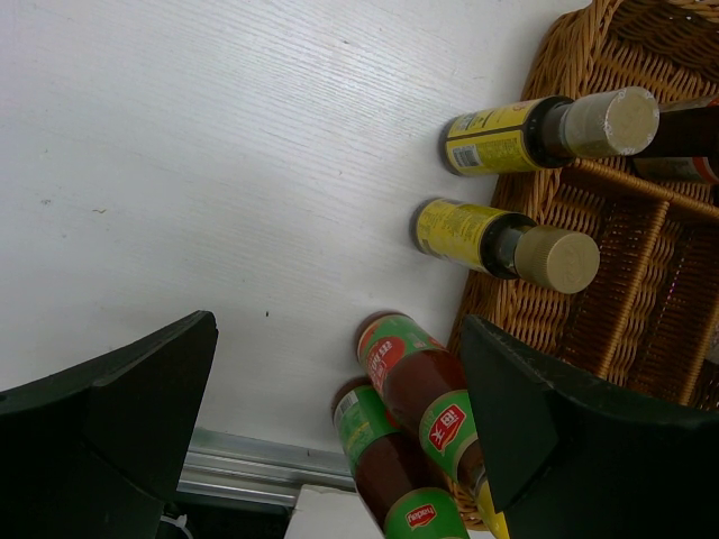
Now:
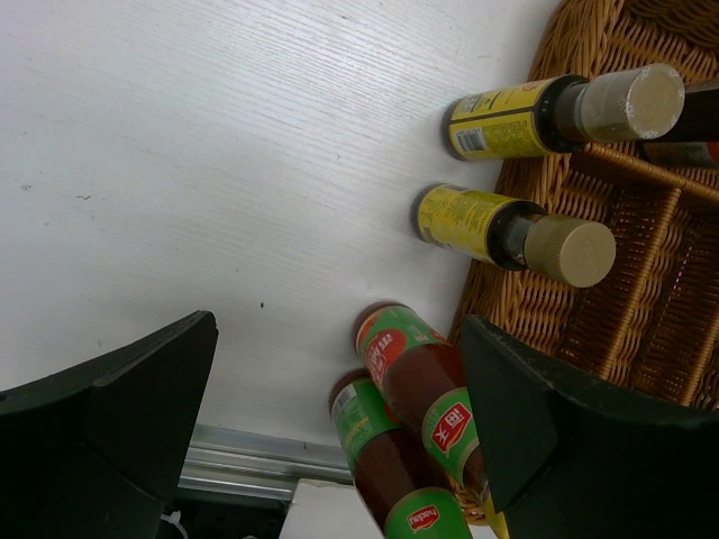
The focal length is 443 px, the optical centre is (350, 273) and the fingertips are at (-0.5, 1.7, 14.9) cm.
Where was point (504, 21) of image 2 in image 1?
[498, 45]
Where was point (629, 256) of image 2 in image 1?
[623, 267]
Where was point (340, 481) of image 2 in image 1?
[343, 488]
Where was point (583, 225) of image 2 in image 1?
[568, 235]
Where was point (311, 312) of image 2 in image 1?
[314, 321]
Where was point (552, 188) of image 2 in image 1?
[544, 201]
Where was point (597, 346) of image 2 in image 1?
[592, 354]
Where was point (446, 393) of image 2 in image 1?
[442, 395]
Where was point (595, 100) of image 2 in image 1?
[577, 120]
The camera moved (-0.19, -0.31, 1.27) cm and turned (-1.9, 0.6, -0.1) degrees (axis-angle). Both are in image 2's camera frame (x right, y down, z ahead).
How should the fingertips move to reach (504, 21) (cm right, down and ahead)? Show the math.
Match in image 1: (498, 45)
Lens distortion: small
With the camera's turn undone = (498, 45) rotated by (1.9, -0.6, 0.1) degrees = (496, 27)
Shift in x = 496 - 504 = -8 px, too small to triangulate
Depth ≈ 29.9 cm
Right of the camera ≈ 10.5 cm
Down from the camera ≈ -17.2 cm
Offset = (right, down, depth) - fingertips = (10.5, -17.2, 29.9) - (-0.5, 1.7, 14.9) = (11.0, -18.9, 15.0) cm
Would closing now pinch that exact spot? no
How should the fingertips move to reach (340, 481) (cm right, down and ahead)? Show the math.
Match in image 1: (343, 488)
Lens distortion: small, but the parallax is too slight for a reliable depth
Depth ≈ 36.0 cm
Right of the camera = (x - centre x) × depth / focal length = (340 - 350) × 36.0 / 443 = -0.8 cm
Down from the camera = (y - centre y) × depth / focal length = (481 - 273) × 36.0 / 443 = 16.9 cm
Offset = (right, down, depth) - fingertips = (-0.8, 16.9, 36.0) - (-0.5, 1.7, 14.9) = (-0.3, 15.2, 21.1) cm
Would closing now pinch that exact spot? no
